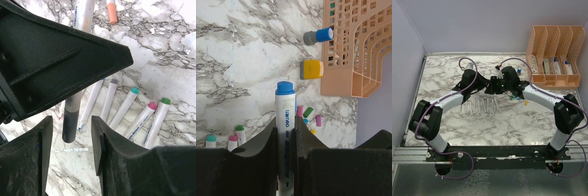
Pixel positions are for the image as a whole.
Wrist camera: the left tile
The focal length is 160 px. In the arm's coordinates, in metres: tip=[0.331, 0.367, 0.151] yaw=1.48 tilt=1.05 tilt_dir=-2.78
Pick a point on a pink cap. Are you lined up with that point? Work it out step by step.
Pink cap: at (152, 106)
Spot straight below the gripper: (72, 118)
Gap right in the image ≈ 0.045 m
Gap up in the image ≈ 0.007 m
Image right, in the arm's axes = (cos(yaw), sin(yaw)) = (cos(1.48), sin(1.48)) = (0.091, 0.996)
Image up, in the arm's axes = (-sin(yaw), cos(yaw)) = (-0.996, 0.091)
Move = gap right * image right + gap up * image up = 0.045 * (0.091, 0.996) + 0.007 * (-0.996, 0.091) = (-0.003, 0.045) m
Target = tip + move = (0.331, 0.367) + (-0.003, 0.045) = (0.328, 0.412) m
Length of the move = sqrt((-0.003)^2 + 0.045^2) = 0.045 m
Lined up (within 0.02 m)? 0.045 >= 0.02, so no
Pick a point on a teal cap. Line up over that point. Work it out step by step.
Teal cap: at (134, 90)
Spot straight below the gripper: (72, 118)
Gap right in the image ≈ 0.019 m
Gap up in the image ≈ 0.031 m
Image right, in the arm's axes = (cos(yaw), sin(yaw)) = (cos(1.48), sin(1.48)) = (0.091, 0.996)
Image up, in the arm's axes = (-sin(yaw), cos(yaw)) = (-0.996, 0.091)
Move = gap right * image right + gap up * image up = 0.019 * (0.091, 0.996) + 0.031 * (-0.996, 0.091) = (-0.029, 0.022) m
Target = tip + move = (0.331, 0.367) + (-0.029, 0.022) = (0.302, 0.389) m
Length of the move = sqrt((-0.029)^2 + 0.022^2) = 0.036 m
Already lined up (within 0.02 m)? 0.036 >= 0.02, so no
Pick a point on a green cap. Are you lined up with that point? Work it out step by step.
Green cap: at (165, 101)
Spot straight below the gripper: (72, 118)
Gap right in the image ≈ 0.061 m
Gap up in the image ≈ 0.015 m
Image right, in the arm's axes = (cos(yaw), sin(yaw)) = (cos(1.48), sin(1.48)) = (0.091, 0.996)
Image up, in the arm's axes = (-sin(yaw), cos(yaw)) = (-0.996, 0.091)
Move = gap right * image right + gap up * image up = 0.061 * (0.091, 0.996) + 0.015 * (-0.996, 0.091) = (-0.009, 0.062) m
Target = tip + move = (0.331, 0.367) + (-0.009, 0.062) = (0.322, 0.429) m
Length of the move = sqrt((-0.009)^2 + 0.062^2) = 0.063 m
Lined up (within 0.02 m)? 0.063 >= 0.02, so no
